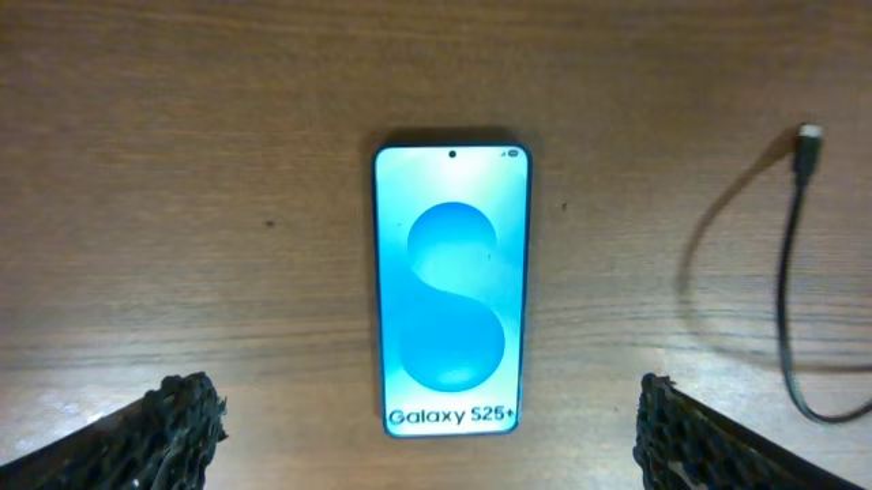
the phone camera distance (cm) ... 21.0
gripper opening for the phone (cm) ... 7.4
